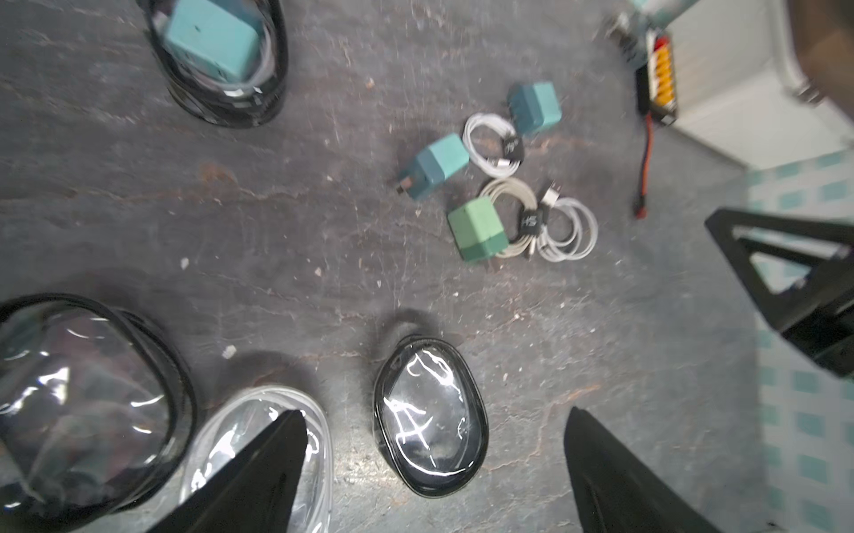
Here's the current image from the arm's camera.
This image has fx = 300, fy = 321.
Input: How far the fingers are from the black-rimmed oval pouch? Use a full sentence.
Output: Measured from the fingertips, the black-rimmed oval pouch is 16.7 centimeters away.
